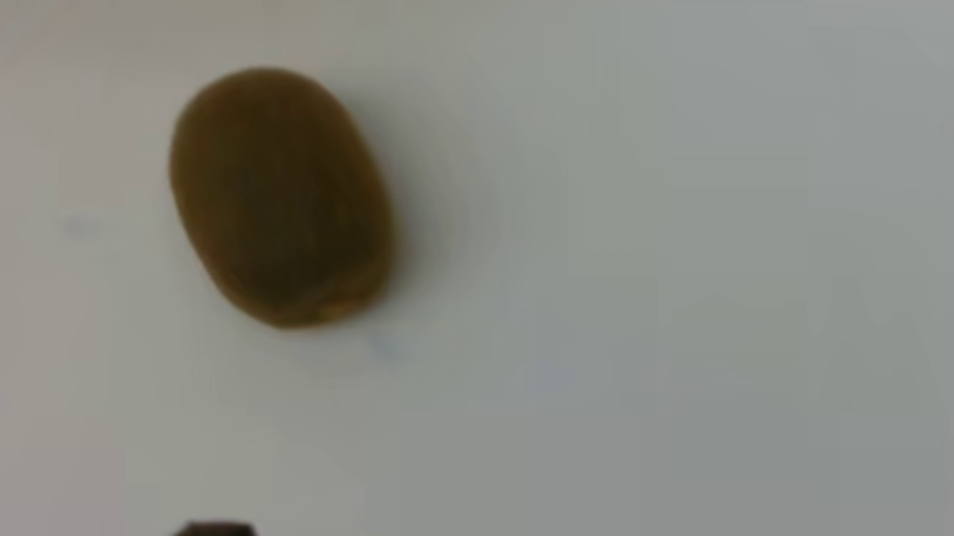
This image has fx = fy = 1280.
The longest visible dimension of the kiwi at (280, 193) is 7.6 cm.
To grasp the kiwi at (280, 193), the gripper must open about 5.3 cm.
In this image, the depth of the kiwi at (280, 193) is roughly 34.4 cm.
